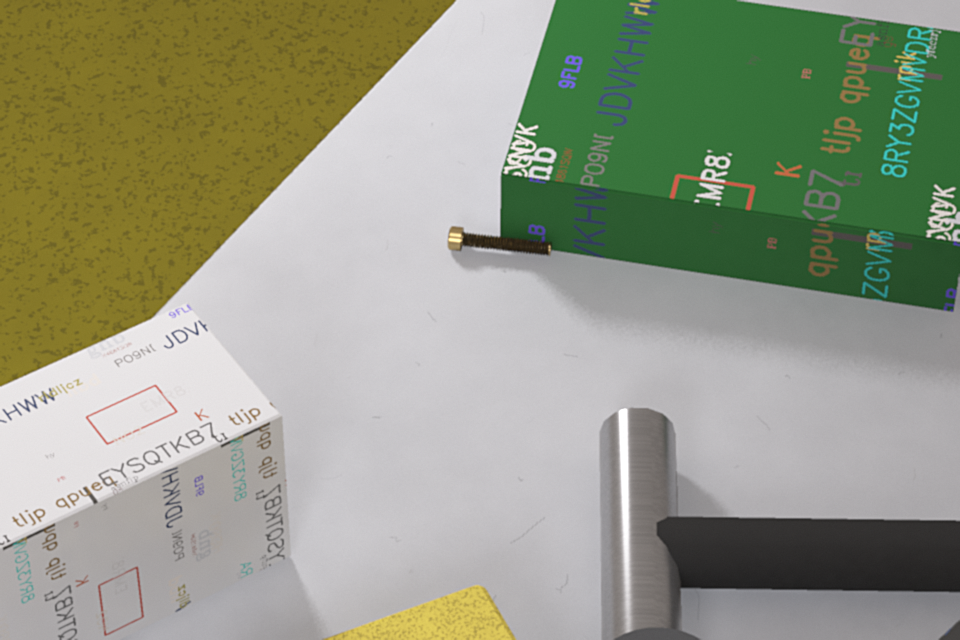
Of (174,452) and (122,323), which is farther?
(122,323)

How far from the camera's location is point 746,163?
3.965 ft

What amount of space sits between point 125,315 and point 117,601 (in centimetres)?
129.3

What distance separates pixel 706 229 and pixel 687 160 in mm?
28

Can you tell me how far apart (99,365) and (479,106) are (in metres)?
0.258

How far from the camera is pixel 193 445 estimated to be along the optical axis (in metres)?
1.058

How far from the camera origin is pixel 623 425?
1129 millimetres

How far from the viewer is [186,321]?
109.8 centimetres

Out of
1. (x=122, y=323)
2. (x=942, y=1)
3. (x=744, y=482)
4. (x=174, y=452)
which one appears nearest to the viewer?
(x=174, y=452)

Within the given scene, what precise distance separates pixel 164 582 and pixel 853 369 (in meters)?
0.271

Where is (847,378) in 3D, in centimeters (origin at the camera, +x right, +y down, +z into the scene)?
(13.4, 2.1, 118.0)

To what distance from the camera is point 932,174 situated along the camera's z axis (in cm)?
120.4

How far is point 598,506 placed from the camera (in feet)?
3.728

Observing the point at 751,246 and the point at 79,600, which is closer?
the point at 79,600

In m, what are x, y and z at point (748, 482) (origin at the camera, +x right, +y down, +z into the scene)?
(0.095, 0.058, 1.144)

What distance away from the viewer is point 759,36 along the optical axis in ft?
4.132

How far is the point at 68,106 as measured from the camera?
2521 millimetres

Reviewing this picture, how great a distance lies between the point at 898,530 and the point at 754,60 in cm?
23.4

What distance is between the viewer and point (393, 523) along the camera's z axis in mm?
1131

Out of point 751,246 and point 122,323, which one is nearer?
point 751,246

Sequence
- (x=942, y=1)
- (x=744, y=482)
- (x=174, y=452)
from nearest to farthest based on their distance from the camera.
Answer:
(x=174, y=452)
(x=744, y=482)
(x=942, y=1)

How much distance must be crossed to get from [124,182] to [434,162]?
1.227 meters

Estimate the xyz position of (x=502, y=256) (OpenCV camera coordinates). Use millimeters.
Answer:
(9, -24, 1224)
